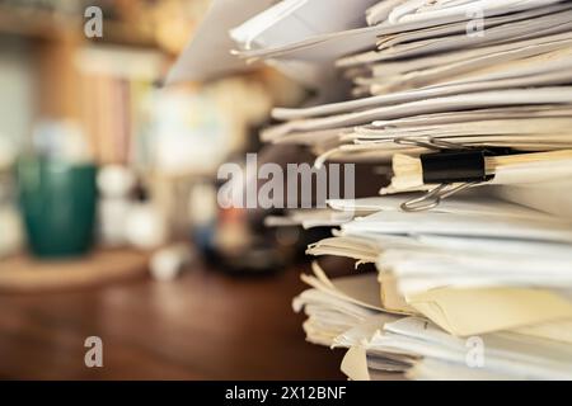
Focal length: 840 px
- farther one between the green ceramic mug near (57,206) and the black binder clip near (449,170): the green ceramic mug
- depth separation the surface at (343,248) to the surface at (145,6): 36 inches
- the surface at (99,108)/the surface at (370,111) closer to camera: the surface at (370,111)
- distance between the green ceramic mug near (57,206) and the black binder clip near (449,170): 25 inches
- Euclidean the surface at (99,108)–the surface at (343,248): 37 inches
